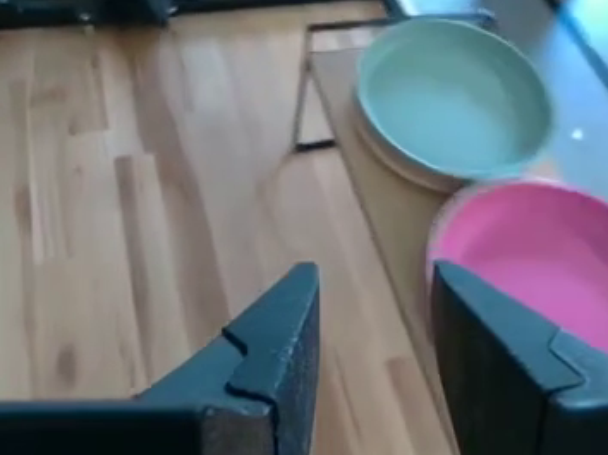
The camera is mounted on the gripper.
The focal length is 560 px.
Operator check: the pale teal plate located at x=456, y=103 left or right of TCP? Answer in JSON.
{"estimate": "right"}
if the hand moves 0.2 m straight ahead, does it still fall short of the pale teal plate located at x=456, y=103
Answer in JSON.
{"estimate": true}
